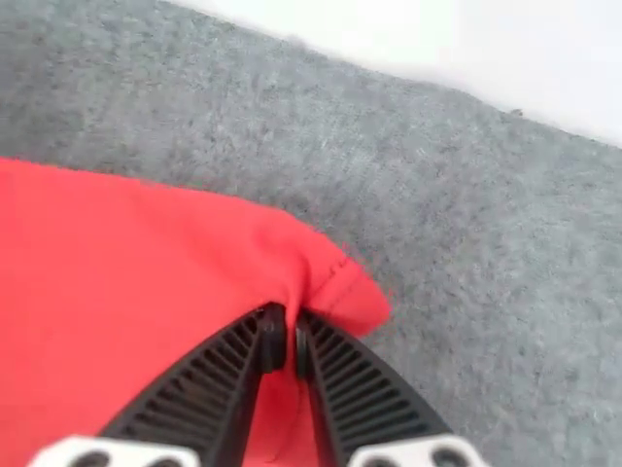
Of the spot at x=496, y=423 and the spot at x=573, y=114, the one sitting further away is the spot at x=573, y=114.
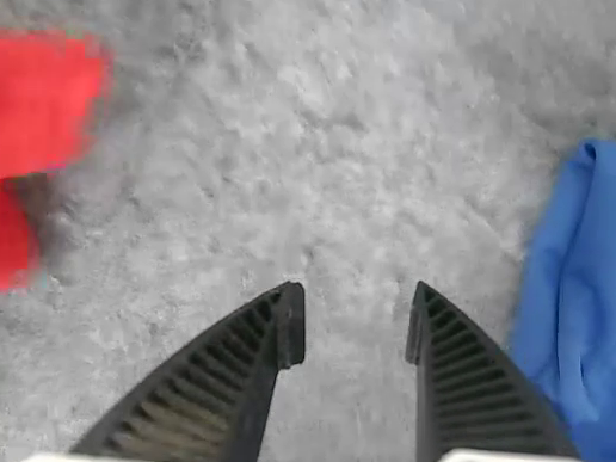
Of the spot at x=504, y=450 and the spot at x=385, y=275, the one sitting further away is the spot at x=385, y=275.
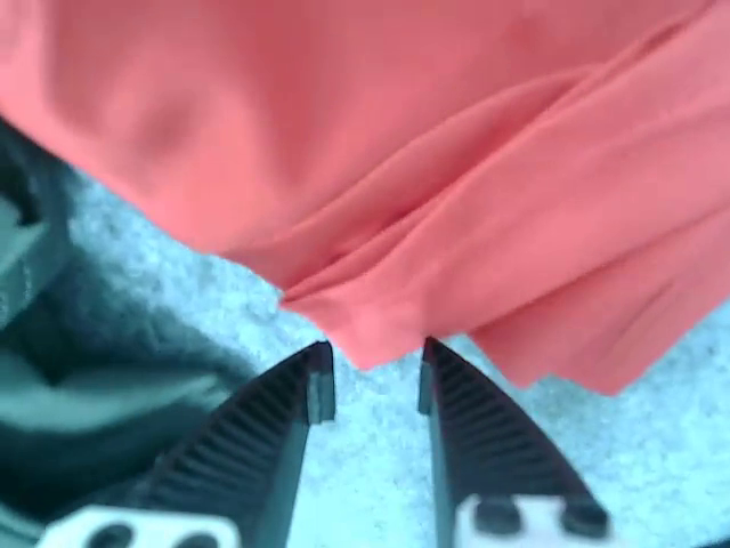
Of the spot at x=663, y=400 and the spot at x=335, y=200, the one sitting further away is the spot at x=663, y=400.
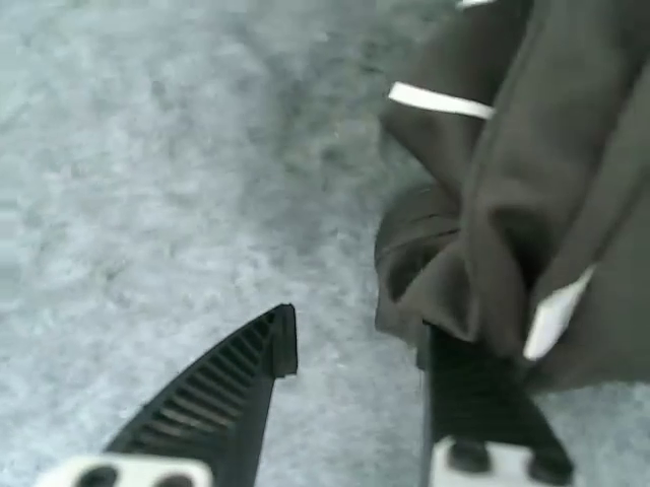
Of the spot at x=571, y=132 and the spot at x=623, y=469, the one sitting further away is the spot at x=623, y=469.
